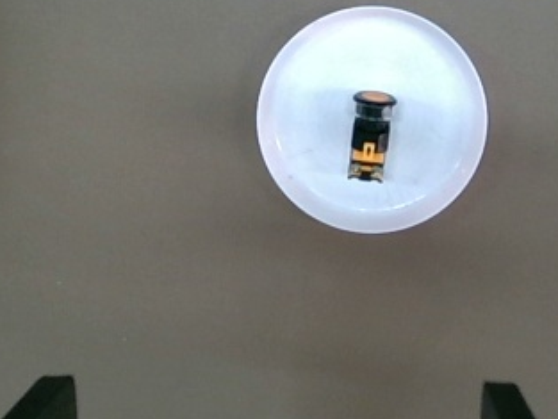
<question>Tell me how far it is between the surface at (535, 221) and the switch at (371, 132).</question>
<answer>16.2cm</answer>
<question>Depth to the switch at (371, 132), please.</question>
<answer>52.9cm</answer>
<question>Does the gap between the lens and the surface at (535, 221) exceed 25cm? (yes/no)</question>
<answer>yes</answer>
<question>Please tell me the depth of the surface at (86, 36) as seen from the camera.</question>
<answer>57.8cm</answer>
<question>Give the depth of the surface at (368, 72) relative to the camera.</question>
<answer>54.3cm</answer>
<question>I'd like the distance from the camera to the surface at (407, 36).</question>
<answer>52.7cm</answer>
